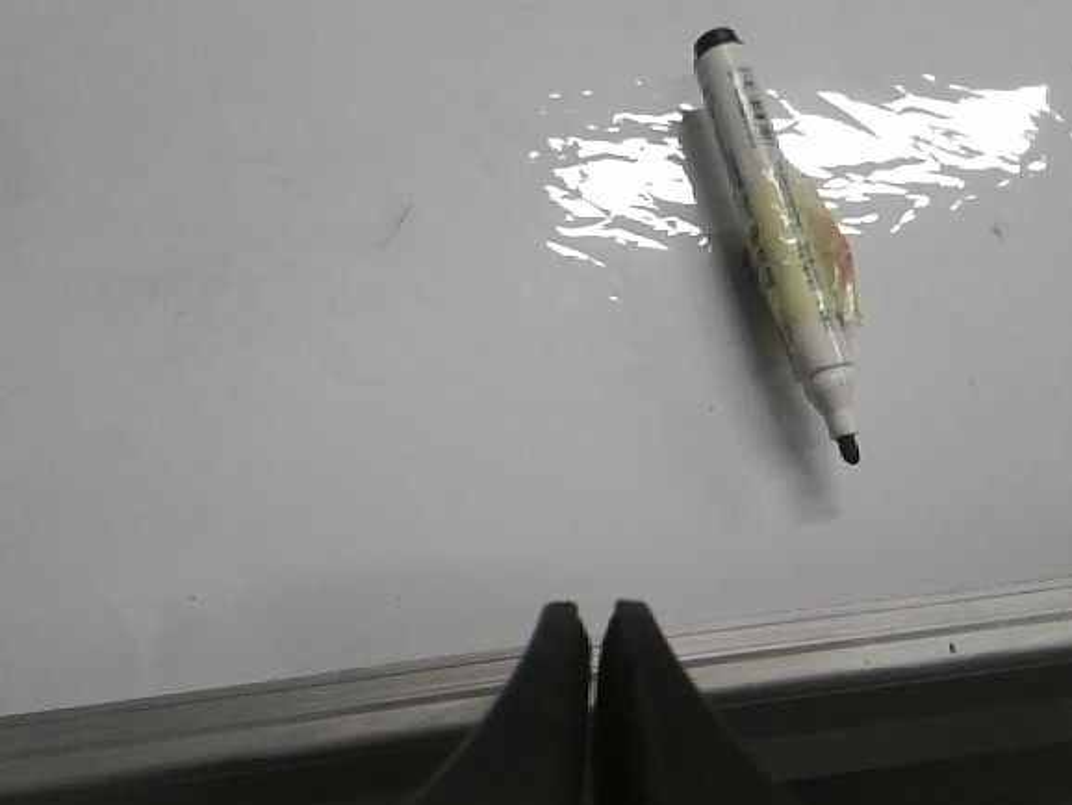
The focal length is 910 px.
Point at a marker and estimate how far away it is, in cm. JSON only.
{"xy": [798, 249], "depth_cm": 24.5}
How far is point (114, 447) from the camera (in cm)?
24.9
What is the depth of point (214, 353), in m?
0.258
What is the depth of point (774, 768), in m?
0.229
